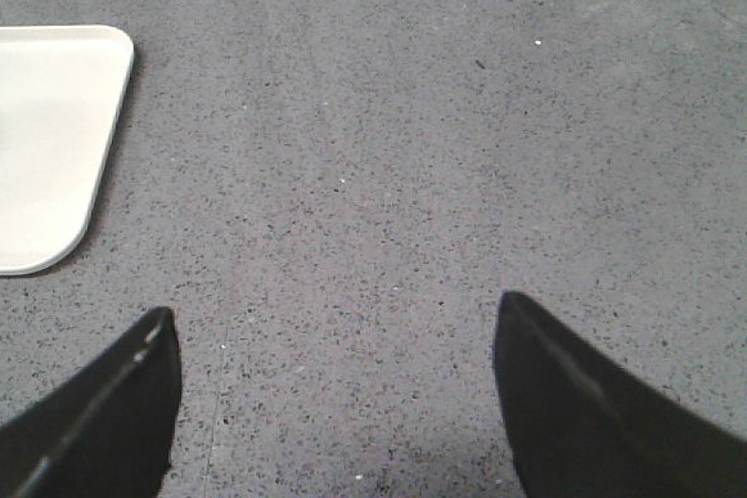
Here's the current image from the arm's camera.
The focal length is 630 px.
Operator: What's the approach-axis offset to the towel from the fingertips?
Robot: Not in the image.
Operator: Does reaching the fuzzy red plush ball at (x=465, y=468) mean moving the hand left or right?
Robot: Not visible.
Operator: Where in the image do you see the plate, and how far from the camera (in metres)?
Robot: (x=14, y=138), 0.443 m
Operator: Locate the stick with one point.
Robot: No stick in view.
